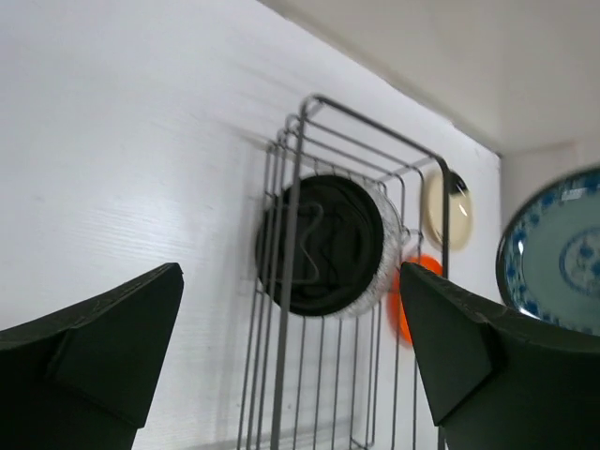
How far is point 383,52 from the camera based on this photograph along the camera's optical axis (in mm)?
551

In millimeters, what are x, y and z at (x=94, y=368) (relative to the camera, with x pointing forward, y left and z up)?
(87, 50, -33)

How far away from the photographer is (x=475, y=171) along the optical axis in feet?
2.551

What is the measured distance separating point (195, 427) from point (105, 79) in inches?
13.65

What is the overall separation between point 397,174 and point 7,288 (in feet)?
1.640

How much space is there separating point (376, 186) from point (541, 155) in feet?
1.714

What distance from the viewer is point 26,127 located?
0.298 meters

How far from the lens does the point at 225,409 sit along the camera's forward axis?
38.4 centimetres

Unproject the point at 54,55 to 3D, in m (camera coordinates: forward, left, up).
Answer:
(0.315, 0.215, 0.151)

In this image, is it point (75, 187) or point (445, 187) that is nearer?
point (75, 187)

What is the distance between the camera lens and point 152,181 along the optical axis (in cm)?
35.8

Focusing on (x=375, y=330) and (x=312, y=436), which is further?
(x=375, y=330)

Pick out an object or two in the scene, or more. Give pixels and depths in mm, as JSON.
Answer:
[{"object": "cream plate", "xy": [458, 217], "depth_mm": 708}]

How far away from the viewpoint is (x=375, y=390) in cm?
52.7

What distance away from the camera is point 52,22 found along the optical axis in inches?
12.43

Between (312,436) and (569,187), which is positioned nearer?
(569,187)

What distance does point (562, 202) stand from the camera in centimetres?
27.1

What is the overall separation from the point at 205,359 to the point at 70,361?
0.319 meters
